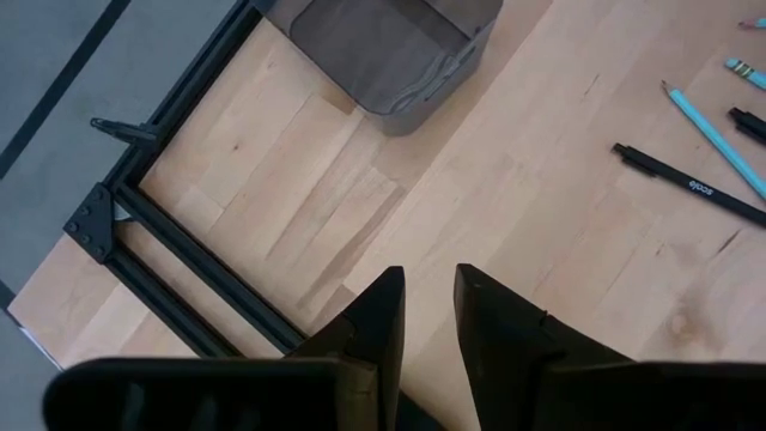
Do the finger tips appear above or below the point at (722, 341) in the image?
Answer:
Above
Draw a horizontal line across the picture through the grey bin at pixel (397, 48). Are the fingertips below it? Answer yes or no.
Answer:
Yes
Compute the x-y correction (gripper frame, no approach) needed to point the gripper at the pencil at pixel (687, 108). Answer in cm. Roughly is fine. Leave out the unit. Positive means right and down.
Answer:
25, -3
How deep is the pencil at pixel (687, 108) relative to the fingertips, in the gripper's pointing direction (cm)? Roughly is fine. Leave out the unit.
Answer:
24
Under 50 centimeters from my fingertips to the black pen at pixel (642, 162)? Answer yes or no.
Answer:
Yes
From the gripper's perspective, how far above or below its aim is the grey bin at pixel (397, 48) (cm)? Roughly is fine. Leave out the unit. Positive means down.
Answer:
-8
